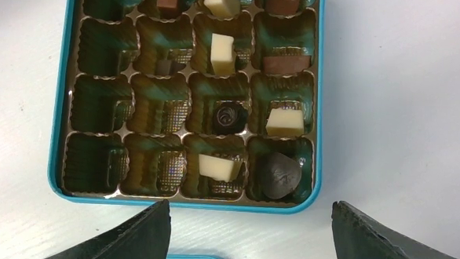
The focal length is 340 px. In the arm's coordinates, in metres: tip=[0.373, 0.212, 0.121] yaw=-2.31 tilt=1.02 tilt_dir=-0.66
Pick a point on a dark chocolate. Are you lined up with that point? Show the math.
Dark chocolate: pixel (279, 169)
Spot straight below the gripper: (262, 209)
Gap right in the picture ≈ 0.008 m
Gap up in the picture ≈ 0.029 m
Picture right, in the arm's axes = (cos(yaw), sin(yaw)) = (cos(-2.31), sin(-2.31)) = (-0.674, -0.739)
Picture up, in the arm's axes = (-sin(yaw), cos(yaw)) = (0.739, -0.674)
Move = gap right * picture right + gap up * picture up = 0.008 * (-0.674, -0.739) + 0.029 * (0.739, -0.674) = (0.016, -0.025) m
Goal = tip + move = (0.373, 0.212) + (0.016, -0.025) = (0.389, 0.187) m
Distance to move = sqrt(0.016^2 + (-0.025)^2) = 0.030 m
Lined up (within 0.02 m)? 0.030 >= 0.02, so no
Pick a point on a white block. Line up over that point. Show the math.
White block: pixel (221, 1)
Spot straight below the gripper: (262, 209)
Gap right in the picture ≈ -0.031 m
Gap up in the picture ≈ 0.149 m
Picture right, in the arm's axes = (cos(yaw), sin(yaw)) = (cos(-2.31), sin(-2.31)) = (-0.674, -0.739)
Picture up, in the arm's axes = (-sin(yaw), cos(yaw)) = (0.739, -0.674)
Move = gap right * picture right + gap up * picture up = -0.031 * (-0.674, -0.739) + 0.149 * (0.739, -0.674) = (0.131, -0.078) m
Goal = tip + move = (0.373, 0.212) + (0.131, -0.078) = (0.504, 0.134) m
Distance to move = sqrt(0.131^2 + (-0.078)^2) = 0.152 m
Already lined up (within 0.02 m)? 0.152 >= 0.02, so no
